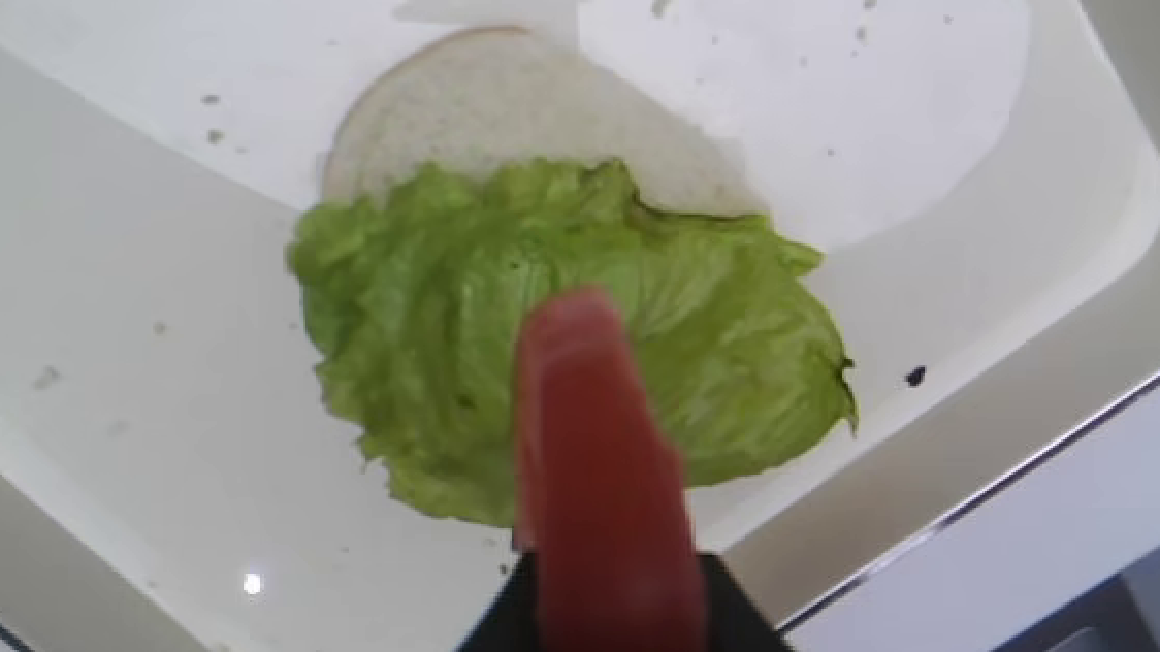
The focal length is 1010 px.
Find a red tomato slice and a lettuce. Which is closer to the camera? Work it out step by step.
Red tomato slice: at (595, 419), depth ≈ 10.4 cm
Lettuce: at (737, 339), depth ≈ 18.3 cm
Depths: 10.4 < 18.3
Closer: red tomato slice
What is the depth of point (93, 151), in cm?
19.2
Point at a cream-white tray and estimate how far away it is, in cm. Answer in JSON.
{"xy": [118, 360], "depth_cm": 20.8}
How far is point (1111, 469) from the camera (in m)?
0.24
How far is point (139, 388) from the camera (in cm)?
21.1
